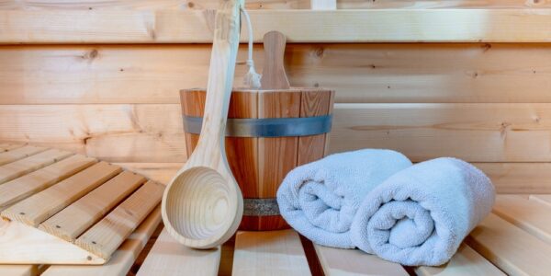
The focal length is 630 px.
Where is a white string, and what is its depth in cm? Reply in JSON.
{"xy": [252, 72], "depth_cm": 110.7}
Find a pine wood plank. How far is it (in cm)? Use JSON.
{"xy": [92, 207], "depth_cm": 102.9}
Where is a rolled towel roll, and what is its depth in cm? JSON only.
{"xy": [422, 212], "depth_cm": 89.6}
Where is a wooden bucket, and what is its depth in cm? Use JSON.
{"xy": [266, 142], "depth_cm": 99.8}
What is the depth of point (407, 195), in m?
0.897
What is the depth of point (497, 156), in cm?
131.1
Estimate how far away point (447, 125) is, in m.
1.292
